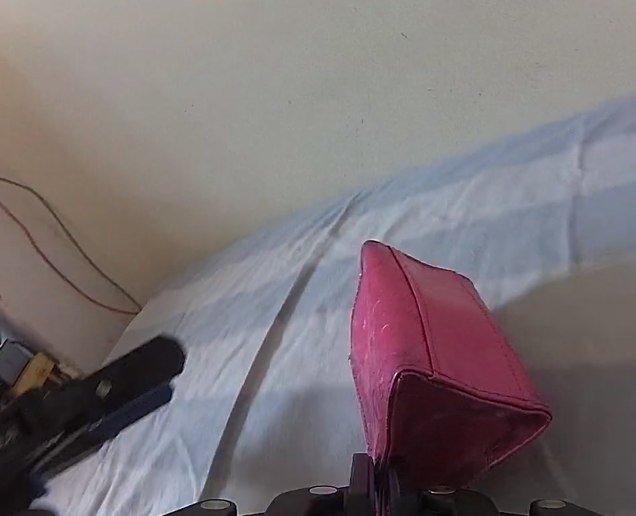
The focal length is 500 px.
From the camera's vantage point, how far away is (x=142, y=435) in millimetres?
366

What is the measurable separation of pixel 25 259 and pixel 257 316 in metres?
0.531

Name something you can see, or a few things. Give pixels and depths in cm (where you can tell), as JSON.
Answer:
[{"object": "striped bed sheet", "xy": [615, 175], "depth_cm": 23.4}, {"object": "pink pouch", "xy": [431, 357]}]

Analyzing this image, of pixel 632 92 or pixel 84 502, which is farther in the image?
pixel 84 502

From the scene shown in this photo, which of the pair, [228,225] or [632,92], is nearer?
[632,92]

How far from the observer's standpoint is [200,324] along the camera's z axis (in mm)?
456

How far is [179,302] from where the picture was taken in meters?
0.557

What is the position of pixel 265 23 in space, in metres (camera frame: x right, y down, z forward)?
(-0.047, -0.196, 0.385)

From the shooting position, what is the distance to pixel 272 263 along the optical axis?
1.475 feet

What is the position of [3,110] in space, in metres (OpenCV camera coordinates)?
(-0.438, -0.222, 0.578)

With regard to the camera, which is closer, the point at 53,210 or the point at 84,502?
the point at 84,502

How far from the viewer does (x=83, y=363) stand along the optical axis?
0.736 meters

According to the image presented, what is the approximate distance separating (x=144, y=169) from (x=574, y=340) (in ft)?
1.680

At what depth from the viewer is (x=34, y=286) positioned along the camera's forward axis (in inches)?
27.76

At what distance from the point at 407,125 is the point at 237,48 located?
163mm

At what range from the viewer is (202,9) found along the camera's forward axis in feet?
1.292

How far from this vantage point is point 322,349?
28.5 cm

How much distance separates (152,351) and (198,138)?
377 mm
